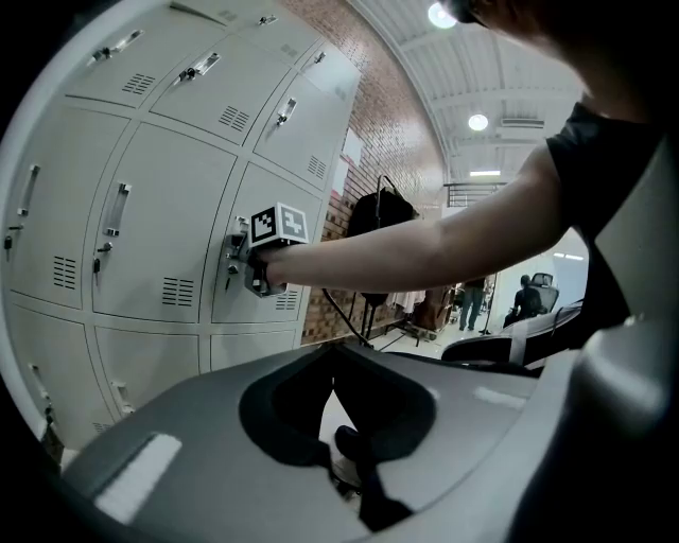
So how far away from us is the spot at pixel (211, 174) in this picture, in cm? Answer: About 27.6 centimetres from the camera.
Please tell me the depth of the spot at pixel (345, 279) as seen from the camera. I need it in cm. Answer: Roughly 21.4 centimetres.
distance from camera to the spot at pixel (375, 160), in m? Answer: Its depth is about 1.465 metres.
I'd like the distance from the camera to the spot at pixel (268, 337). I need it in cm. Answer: 43.9 centimetres, roughly.
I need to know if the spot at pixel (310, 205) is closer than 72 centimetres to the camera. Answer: yes
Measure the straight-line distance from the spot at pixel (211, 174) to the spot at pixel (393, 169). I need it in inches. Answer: It comes to 81.1 inches.
